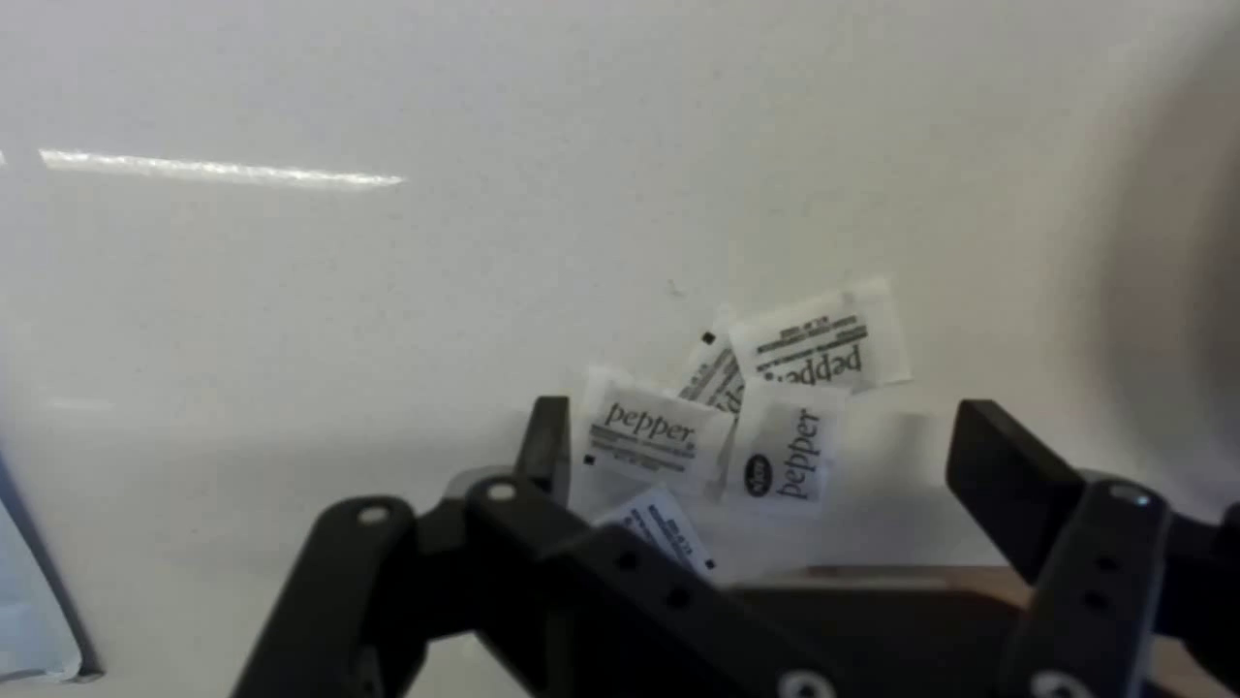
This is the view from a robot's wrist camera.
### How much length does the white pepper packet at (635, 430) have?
Somewhere around 3.6 centimeters.

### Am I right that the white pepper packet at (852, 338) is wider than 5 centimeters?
No

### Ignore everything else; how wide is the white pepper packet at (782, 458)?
That'd be about 2.5 centimeters.

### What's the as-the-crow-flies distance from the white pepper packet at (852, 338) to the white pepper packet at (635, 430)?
Best guess: 5.7 centimeters.

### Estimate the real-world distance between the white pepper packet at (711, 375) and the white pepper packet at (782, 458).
It comes to 2.9 centimeters.

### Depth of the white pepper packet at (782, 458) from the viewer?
Roughly 17.9 centimeters.

